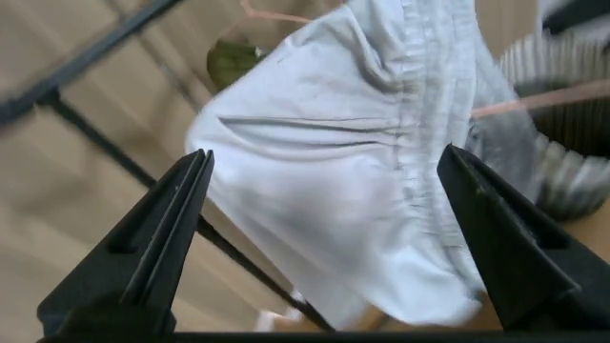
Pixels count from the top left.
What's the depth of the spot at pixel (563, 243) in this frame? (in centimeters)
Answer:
9.7 centimeters.
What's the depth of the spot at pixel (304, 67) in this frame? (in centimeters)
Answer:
25.5 centimeters.
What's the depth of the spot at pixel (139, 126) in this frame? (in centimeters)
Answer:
67.5 centimeters.
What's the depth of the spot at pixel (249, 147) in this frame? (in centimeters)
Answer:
28.4 centimeters.
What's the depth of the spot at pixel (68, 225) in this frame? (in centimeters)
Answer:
64.4 centimeters.
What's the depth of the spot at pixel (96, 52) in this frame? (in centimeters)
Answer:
37.0 centimeters.
